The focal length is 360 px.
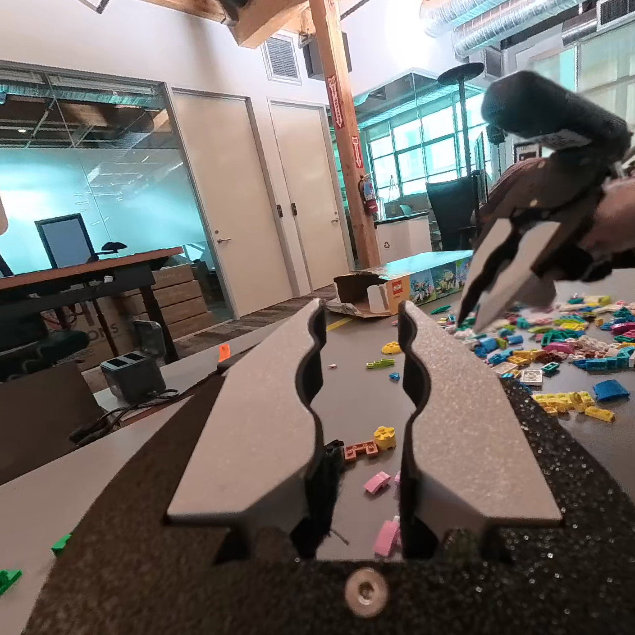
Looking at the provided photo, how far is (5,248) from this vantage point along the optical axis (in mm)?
3221

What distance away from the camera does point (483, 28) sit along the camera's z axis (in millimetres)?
4627

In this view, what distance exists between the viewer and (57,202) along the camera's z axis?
343.4 cm

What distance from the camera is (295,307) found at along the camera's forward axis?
175.12 inches

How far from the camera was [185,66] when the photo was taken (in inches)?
158.70

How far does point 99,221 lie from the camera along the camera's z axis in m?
3.628

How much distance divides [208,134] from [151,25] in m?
0.949

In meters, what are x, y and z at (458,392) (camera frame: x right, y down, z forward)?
(0.035, 0.019, 0.085)

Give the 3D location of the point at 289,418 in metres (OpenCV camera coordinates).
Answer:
(-0.005, 0.023, 0.082)

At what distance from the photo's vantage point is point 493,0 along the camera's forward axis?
13.093 feet

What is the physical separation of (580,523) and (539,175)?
1.034 feet

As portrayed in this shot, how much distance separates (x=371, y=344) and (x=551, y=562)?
0.439 m

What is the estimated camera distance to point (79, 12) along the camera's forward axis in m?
3.462

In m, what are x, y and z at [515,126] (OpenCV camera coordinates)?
(0.145, -0.136, 0.253)

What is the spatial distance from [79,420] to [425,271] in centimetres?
54.1

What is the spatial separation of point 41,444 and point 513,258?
54.2 centimetres

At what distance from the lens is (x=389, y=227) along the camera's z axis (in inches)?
189.45

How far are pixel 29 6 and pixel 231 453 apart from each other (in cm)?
451.3
